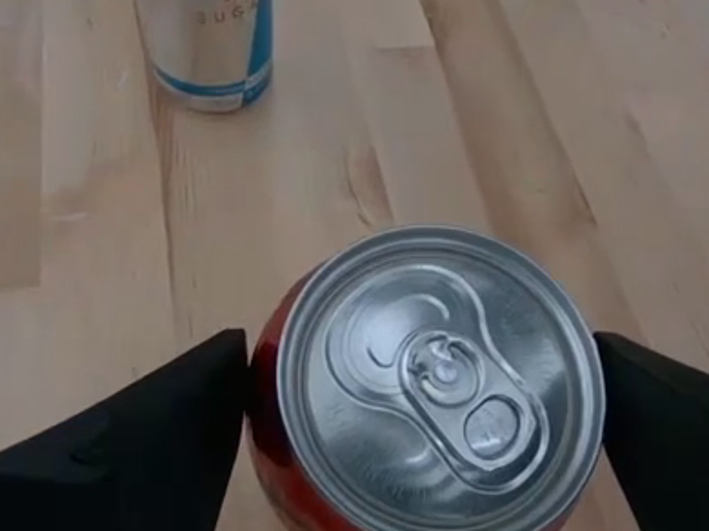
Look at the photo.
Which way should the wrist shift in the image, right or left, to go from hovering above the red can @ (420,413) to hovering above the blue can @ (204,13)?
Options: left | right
left
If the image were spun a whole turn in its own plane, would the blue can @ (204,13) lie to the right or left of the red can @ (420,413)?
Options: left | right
left
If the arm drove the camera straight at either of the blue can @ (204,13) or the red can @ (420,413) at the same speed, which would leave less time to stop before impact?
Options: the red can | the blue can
the red can
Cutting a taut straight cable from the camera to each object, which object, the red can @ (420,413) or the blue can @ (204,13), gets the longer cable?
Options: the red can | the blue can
the blue can
